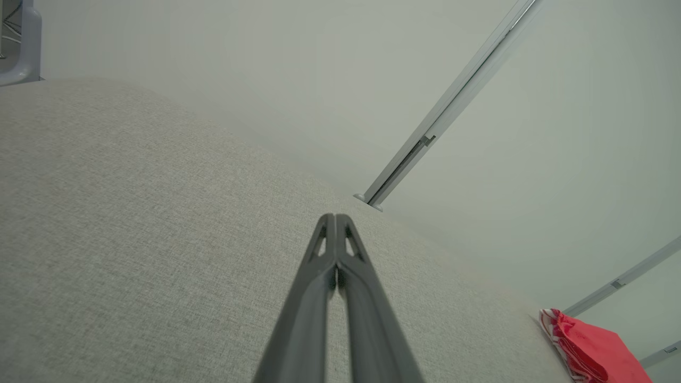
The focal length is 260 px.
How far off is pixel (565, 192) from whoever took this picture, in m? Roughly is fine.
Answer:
0.77 metres
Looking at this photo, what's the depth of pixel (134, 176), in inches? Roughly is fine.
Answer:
9 inches
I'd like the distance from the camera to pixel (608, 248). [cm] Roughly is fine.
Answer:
87 centimetres
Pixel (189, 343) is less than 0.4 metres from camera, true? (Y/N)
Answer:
Y
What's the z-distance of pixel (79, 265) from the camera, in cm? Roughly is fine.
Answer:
15 centimetres
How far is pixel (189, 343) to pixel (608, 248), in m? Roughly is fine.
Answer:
1.26 metres
